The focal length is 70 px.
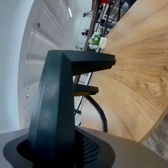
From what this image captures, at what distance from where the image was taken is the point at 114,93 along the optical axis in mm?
408

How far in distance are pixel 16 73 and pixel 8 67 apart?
275mm

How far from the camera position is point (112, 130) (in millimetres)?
297

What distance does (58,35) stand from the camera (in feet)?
17.962

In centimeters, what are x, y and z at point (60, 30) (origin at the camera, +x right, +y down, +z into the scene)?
(-159.3, -450.5, 517.5)

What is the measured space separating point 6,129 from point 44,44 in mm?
5220

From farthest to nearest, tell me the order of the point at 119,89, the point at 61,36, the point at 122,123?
the point at 61,36 > the point at 119,89 > the point at 122,123

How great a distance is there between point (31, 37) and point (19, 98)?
3.188 meters

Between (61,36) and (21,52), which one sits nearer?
(21,52)

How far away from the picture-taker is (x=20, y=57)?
1112 mm

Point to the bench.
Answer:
(146,59)

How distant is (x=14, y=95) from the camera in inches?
49.86

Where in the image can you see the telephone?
[56,108]

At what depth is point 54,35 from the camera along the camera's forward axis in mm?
4932

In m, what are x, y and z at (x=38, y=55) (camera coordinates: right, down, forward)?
(-2.698, -1.887, 3.810)

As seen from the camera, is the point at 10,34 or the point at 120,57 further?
the point at 10,34

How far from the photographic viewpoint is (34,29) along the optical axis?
242.5 centimetres

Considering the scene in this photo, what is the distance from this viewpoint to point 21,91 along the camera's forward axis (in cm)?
141.1

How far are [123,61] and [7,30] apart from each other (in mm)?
2214
